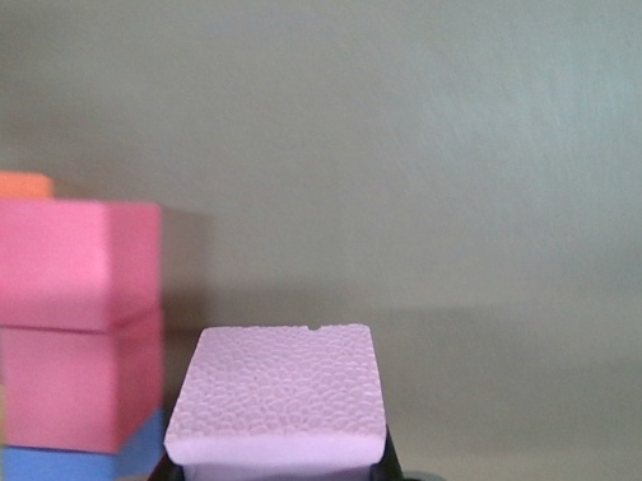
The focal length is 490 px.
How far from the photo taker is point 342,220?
27.3 centimetres

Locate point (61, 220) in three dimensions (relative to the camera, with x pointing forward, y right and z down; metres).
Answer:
(0.221, -0.117, -0.009)

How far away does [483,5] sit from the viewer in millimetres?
260

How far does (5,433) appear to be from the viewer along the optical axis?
0.227 metres

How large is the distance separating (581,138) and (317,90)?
141mm

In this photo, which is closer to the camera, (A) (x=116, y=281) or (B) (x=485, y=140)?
(A) (x=116, y=281)

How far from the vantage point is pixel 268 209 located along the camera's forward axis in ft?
0.908

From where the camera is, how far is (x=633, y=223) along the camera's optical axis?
0.854ft

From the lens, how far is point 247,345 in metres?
0.162

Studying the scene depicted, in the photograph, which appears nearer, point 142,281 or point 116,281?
point 116,281

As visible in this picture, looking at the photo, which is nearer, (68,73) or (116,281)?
(116,281)

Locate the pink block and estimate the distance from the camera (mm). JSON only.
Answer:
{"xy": [278, 397], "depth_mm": 136}

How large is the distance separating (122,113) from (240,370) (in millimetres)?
193

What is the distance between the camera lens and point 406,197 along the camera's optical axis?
270mm

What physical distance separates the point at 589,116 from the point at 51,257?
0.274 meters

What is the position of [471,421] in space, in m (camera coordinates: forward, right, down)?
(0.275, 0.086, 0.103)

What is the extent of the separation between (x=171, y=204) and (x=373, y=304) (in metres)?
0.128

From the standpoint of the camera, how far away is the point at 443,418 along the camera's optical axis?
0.907 feet
